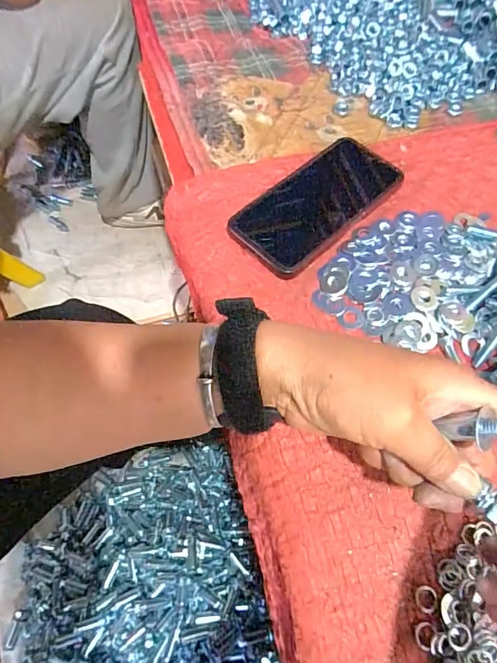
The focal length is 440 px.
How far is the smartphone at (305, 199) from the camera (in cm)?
39.9
